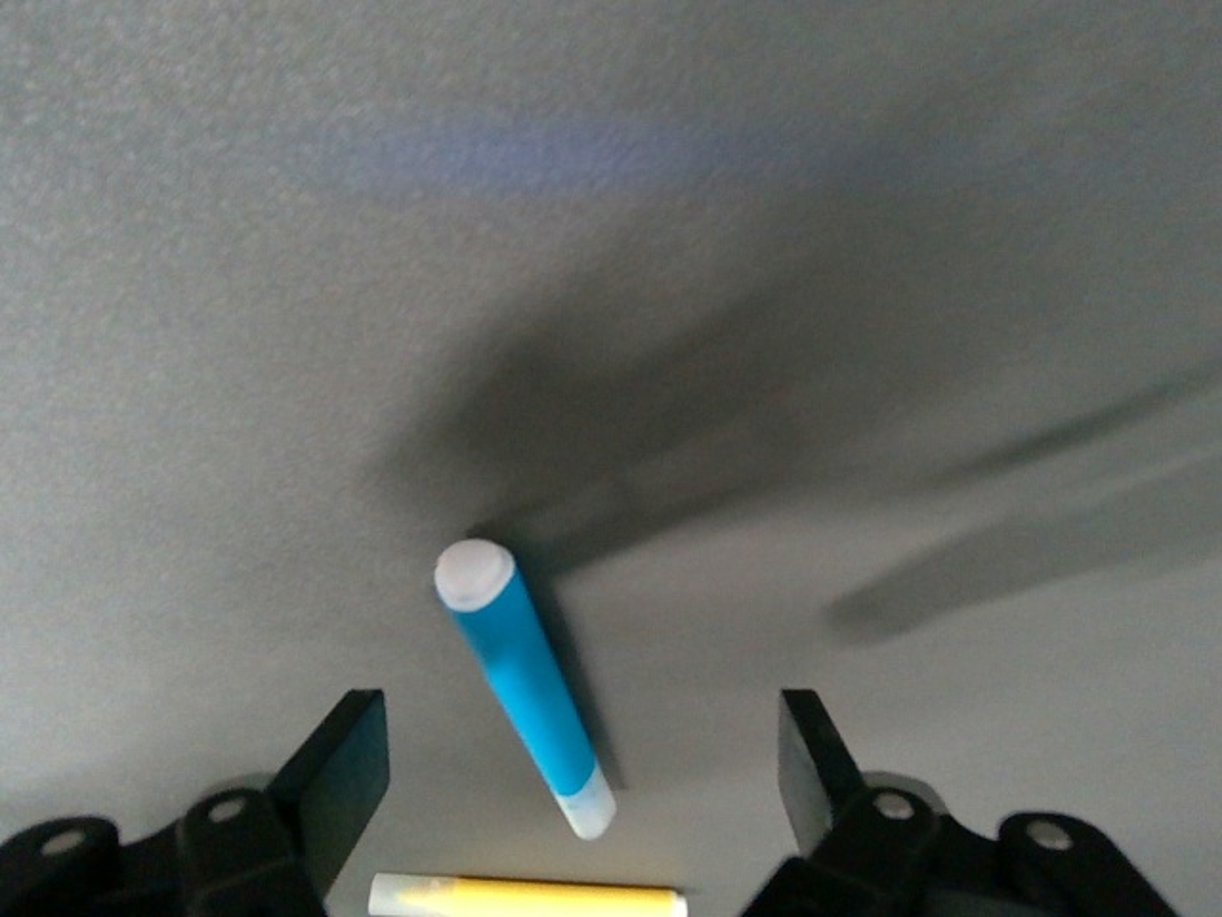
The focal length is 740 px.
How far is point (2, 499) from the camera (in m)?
0.136
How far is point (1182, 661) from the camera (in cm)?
16.2
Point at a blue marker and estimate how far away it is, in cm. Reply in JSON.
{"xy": [478, 577], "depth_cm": 13.2}
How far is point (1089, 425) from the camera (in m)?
0.114
